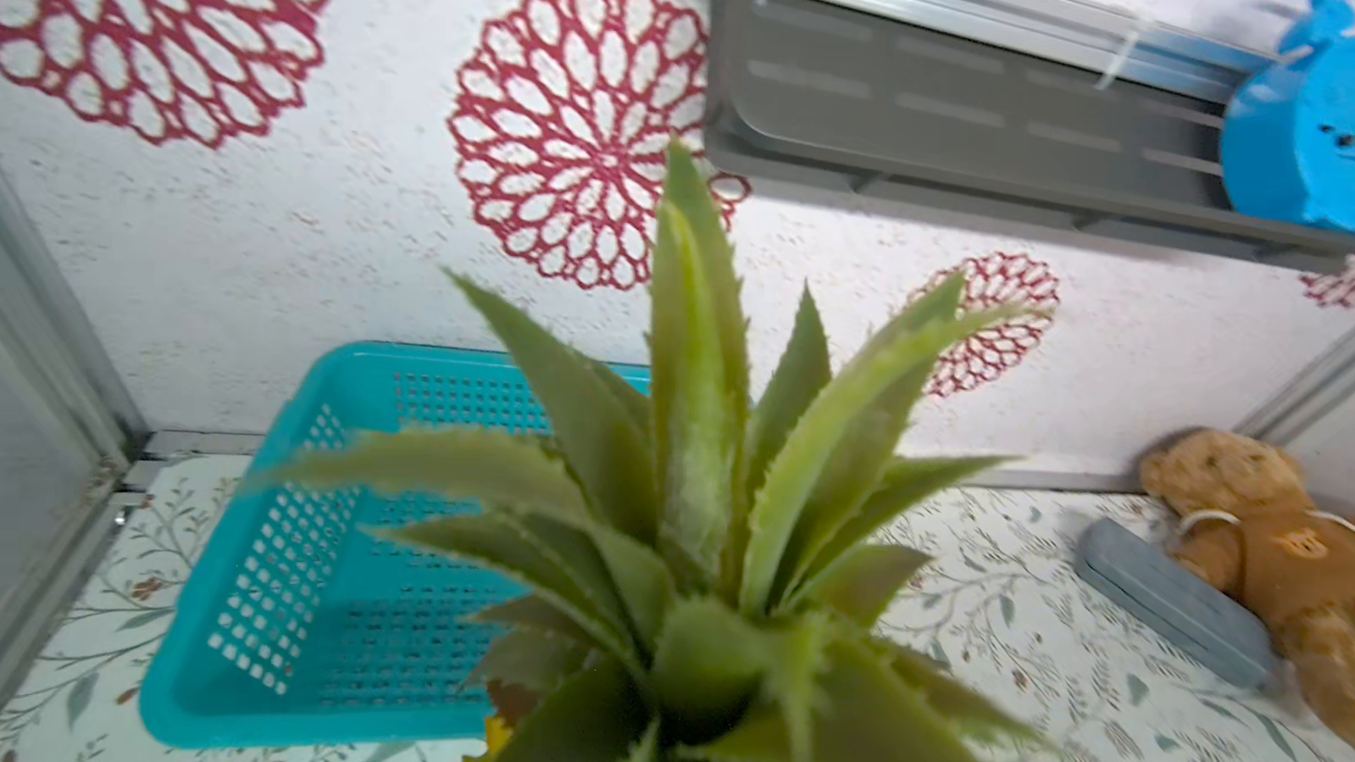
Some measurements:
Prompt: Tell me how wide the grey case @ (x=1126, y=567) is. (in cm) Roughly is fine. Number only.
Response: 6

